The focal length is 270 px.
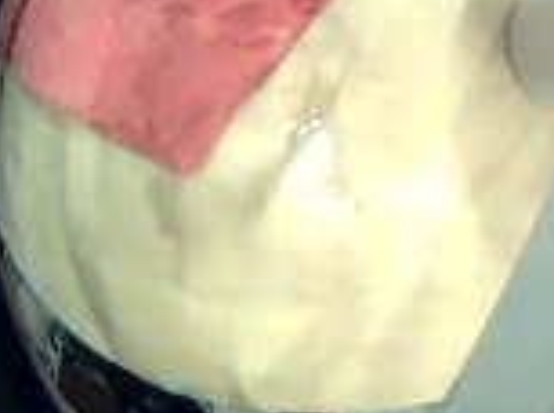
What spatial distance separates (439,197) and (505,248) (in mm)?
144

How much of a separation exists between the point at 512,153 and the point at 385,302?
23.9 centimetres

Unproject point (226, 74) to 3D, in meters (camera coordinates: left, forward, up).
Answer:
(0.047, 0.218, 0.095)

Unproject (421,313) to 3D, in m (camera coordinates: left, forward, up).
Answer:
(-0.165, 0.323, -0.147)

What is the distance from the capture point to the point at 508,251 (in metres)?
0.282

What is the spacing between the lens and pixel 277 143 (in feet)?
0.820

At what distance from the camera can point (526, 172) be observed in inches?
9.22

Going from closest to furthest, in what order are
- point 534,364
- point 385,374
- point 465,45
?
point 465,45 < point 385,374 < point 534,364

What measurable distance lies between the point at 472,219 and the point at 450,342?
0.706 feet

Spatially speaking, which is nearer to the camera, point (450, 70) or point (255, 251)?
point (450, 70)

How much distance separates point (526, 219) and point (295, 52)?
1.150 feet

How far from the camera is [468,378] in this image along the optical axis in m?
0.830

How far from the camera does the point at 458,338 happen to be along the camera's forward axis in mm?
348

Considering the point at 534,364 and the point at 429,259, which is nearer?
the point at 429,259

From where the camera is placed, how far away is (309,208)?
0.271 meters

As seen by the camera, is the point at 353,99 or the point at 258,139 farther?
the point at 258,139

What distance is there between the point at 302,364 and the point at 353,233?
199mm

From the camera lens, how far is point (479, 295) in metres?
0.313

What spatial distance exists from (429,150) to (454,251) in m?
0.137

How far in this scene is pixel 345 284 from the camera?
0.998ft

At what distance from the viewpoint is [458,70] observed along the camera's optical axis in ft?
0.661

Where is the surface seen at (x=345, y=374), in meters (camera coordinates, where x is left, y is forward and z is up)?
(-0.063, 0.370, -0.233)

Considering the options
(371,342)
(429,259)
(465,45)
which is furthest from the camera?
(371,342)
